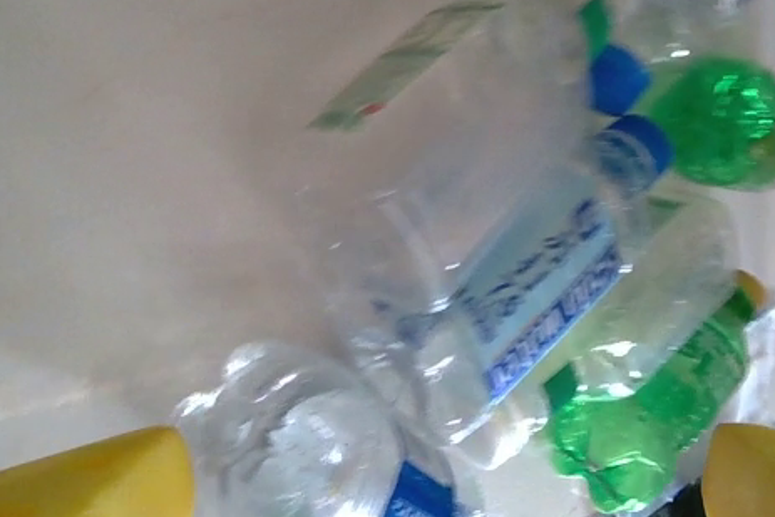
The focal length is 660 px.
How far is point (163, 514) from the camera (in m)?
0.086
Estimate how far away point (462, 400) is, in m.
0.215
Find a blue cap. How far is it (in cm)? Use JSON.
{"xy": [620, 74], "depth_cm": 27.3}
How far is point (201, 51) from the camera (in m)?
0.189
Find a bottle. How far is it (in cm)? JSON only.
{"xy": [318, 487], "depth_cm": 18.6}
